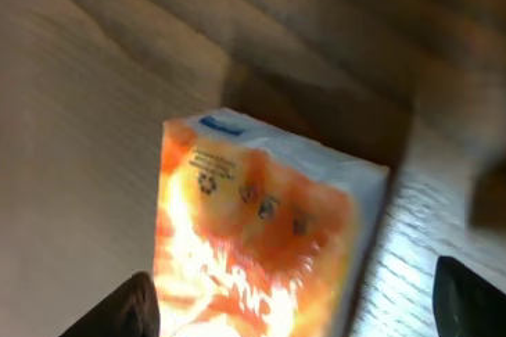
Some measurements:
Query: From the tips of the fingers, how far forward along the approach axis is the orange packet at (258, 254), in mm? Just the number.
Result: 7
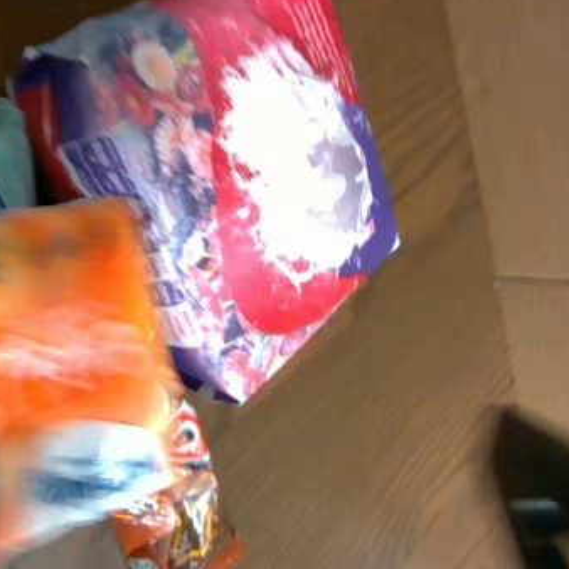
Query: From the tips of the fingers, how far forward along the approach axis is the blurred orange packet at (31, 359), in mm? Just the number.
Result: 30
